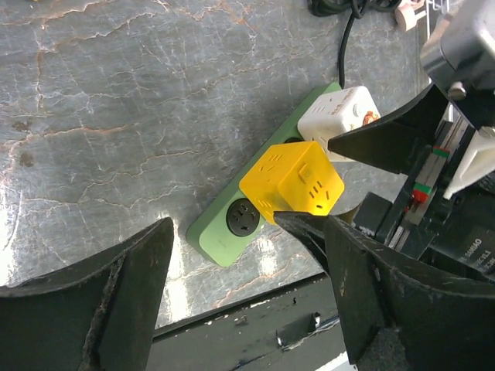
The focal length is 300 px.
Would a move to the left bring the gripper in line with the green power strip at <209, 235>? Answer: yep
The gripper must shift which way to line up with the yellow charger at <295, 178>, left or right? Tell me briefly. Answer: Right!
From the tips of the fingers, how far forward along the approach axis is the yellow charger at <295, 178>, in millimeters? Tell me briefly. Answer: Looks like 80 mm.
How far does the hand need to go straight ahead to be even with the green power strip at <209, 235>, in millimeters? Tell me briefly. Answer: Close to 59 mm.
